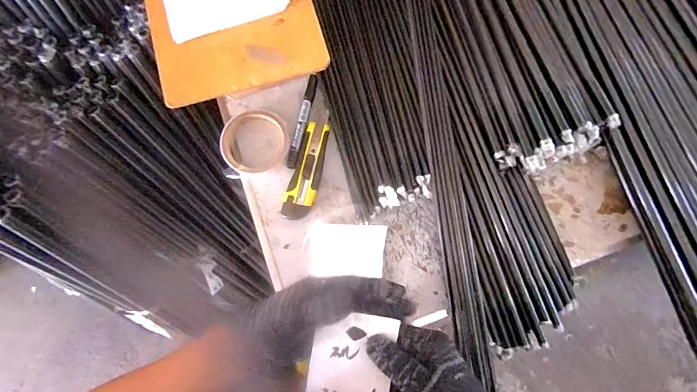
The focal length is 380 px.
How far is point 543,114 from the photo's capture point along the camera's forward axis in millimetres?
479

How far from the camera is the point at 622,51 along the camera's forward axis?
51.9cm

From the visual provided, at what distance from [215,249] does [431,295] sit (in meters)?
0.633

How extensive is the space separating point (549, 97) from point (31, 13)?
81.1 centimetres

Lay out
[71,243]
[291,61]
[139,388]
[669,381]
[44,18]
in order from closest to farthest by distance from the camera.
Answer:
[139,388] → [291,61] → [44,18] → [71,243] → [669,381]

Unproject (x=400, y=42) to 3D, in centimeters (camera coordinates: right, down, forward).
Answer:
(7.5, -22.0, 54.0)

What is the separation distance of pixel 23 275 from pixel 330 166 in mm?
1406

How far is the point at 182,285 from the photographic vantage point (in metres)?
0.915

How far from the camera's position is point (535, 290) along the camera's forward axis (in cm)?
45.3

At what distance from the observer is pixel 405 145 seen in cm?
50.1

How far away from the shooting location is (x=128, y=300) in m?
0.859

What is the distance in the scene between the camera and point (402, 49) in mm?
538

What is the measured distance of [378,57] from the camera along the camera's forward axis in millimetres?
536

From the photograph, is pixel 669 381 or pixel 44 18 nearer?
pixel 44 18

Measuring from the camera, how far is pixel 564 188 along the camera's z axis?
1.696ft

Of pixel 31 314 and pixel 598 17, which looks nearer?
pixel 598 17

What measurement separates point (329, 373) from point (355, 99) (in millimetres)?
351

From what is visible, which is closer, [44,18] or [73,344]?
[44,18]

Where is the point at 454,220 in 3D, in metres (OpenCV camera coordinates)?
(0.136, 0.031, 0.484)

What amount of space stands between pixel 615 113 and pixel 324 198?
1.268ft

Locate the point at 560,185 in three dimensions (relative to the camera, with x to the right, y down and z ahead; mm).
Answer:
(292, -14, 518)

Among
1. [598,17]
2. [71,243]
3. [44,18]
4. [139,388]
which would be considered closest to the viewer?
[139,388]

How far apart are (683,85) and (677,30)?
0.314ft
